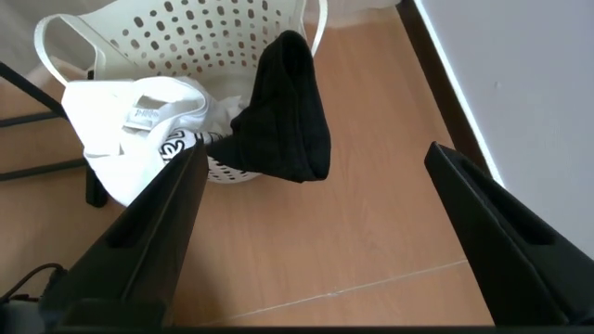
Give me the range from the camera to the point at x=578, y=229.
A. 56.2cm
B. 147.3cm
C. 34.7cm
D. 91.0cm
A
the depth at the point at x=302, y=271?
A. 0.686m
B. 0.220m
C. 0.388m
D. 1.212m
A
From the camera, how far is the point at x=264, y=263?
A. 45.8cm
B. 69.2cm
B
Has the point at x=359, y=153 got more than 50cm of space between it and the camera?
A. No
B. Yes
B
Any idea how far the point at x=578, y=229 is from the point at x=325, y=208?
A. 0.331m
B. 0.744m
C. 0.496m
C
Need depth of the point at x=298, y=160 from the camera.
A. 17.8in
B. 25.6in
A
